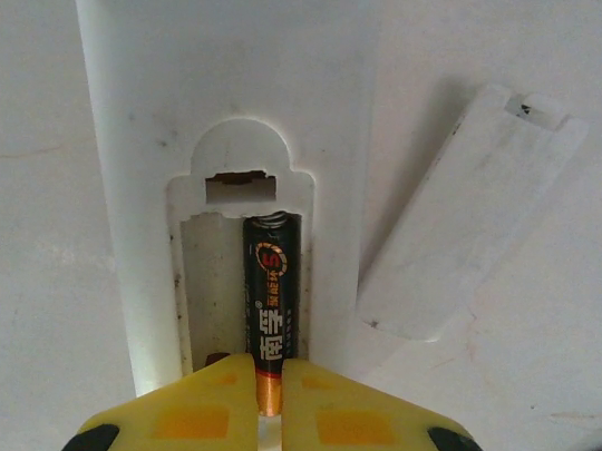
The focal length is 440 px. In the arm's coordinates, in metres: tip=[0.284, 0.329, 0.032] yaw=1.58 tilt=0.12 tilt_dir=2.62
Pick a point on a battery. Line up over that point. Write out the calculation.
Battery: pixel (272, 236)
Going straight down, the gripper lands at: (268, 332)
Gap right in the picture ≈ -0.001 m
Gap up in the picture ≈ 0.034 m
Picture right, in the arm's axes = (cos(yaw), sin(yaw)) = (cos(1.58), sin(1.58)) = (-0.009, 1.000)
Picture up, in the arm's axes = (-sin(yaw), cos(yaw)) = (-1.000, -0.009)
Move = gap right × picture right + gap up × picture up = -0.001 × (-0.009, 1.000) + 0.034 × (-1.000, -0.009) = (-0.034, -0.001) m
Goal = tip + move = (0.284, 0.329) + (-0.034, -0.001) = (0.250, 0.328) m
Length of the move = √((-0.034)² + (-0.001)²) = 0.034 m
Already lined up (within 0.02 m)? 0.034 ≥ 0.02, so no
